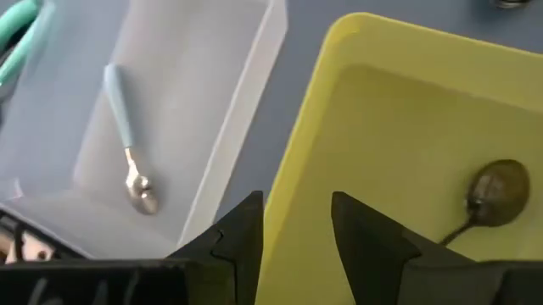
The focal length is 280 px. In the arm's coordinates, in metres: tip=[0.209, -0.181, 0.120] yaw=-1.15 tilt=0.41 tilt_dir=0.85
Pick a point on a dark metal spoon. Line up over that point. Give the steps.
Dark metal spoon: at (495, 192)
Spot straight below the gripper: (313, 180)
Gap right in the picture ≈ 0.132 m
Gap up in the picture ≈ -0.008 m
Picture right, in the arm's axes = (cos(yaw), sin(yaw)) = (cos(-1.15), sin(-1.15)) = (0.408, -0.913)
Picture up, in the arm's axes = (-sin(yaw), cos(yaw)) = (0.913, 0.408)
Move = gap right × picture right + gap up × picture up = 0.132 × (0.408, -0.913) + (-0.008) × (0.913, 0.408) = (0.047, -0.124) m
Goal = tip + move = (0.209, -0.181) + (0.047, -0.124) = (0.256, -0.305) m
Distance to move = √(0.047² + (-0.124)²) = 0.133 m
Lined up to begin with (within 0.02 m)? 0.133 ≥ 0.02, so no
